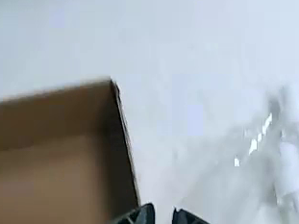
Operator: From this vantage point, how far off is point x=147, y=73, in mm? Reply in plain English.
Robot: Along the camera's viewing axis, point x=147, y=73 is 365 millimeters out.
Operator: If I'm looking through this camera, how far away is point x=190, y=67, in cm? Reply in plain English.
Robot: Measured from the camera, point x=190, y=67 is 36.3 centimeters away.
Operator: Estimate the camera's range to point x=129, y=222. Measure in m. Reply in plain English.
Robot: Point x=129, y=222 is at a depth of 0.122 meters.
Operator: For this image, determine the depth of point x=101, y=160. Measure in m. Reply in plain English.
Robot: The camera is separated from point x=101, y=160 by 0.323 meters.
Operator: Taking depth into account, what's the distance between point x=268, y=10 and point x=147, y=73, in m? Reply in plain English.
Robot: The actual distance between point x=268, y=10 and point x=147, y=73 is close to 0.128 meters.
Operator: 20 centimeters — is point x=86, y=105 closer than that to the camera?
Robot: No.
